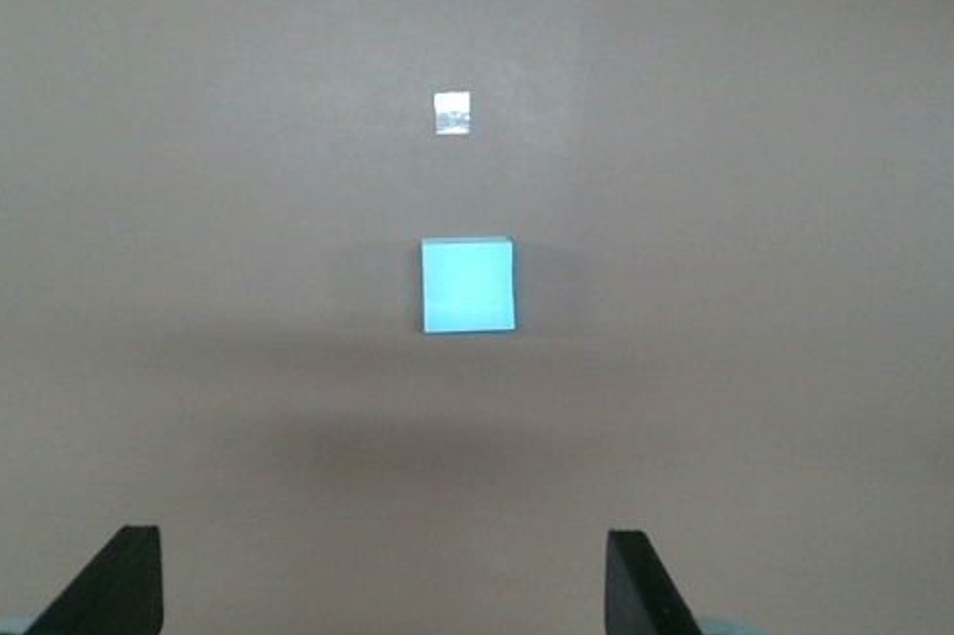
[INFO] offset from gripper axis to the blue block at pixel 468,285: 1.3 inches to the right; 0.5 inches up
[INFO] the small pale scrap at pixel 456,112 side relative to gripper (left/right): right
[INFO] gripper advance needed to reach the blue block at pixel 468,285: 14.0 inches
